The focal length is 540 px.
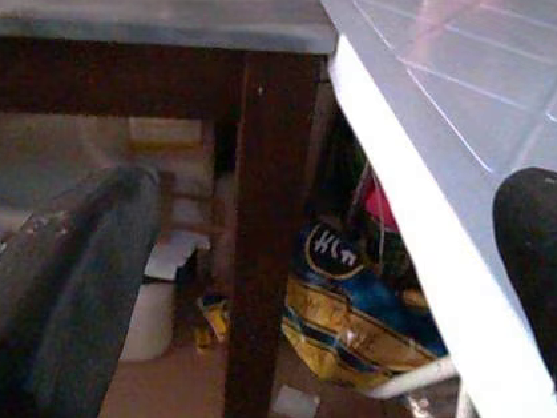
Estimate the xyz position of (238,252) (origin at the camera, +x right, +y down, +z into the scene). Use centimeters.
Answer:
(-4.2, 4.5, 58.0)

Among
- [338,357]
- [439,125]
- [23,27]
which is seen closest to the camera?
[439,125]

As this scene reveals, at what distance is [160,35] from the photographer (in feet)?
1.375

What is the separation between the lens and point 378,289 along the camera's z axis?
0.882 m

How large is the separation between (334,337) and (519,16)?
0.550m

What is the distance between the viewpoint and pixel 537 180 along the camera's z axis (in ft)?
0.311

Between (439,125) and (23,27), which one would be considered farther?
(23,27)

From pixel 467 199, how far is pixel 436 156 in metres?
0.035

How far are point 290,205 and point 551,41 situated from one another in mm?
274

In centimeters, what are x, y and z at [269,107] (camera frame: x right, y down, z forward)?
(-0.8, -8.9, 46.8)

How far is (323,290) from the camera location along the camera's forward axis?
2.898 ft

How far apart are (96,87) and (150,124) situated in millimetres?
446

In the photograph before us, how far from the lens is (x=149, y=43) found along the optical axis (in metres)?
0.424

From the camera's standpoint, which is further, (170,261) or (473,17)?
(170,261)

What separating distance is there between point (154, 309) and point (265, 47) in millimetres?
614

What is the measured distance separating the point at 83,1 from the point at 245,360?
46.9 centimetres

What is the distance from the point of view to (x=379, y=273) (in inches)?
36.06

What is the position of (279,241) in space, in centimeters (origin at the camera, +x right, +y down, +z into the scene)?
(0.2, 3.3, 57.0)

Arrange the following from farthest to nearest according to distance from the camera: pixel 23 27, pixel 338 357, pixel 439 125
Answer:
1. pixel 338 357
2. pixel 23 27
3. pixel 439 125

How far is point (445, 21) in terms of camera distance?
452 mm

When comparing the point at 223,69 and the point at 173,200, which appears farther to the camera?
the point at 173,200

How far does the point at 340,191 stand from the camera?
1.068 metres

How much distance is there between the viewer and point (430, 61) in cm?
36.4
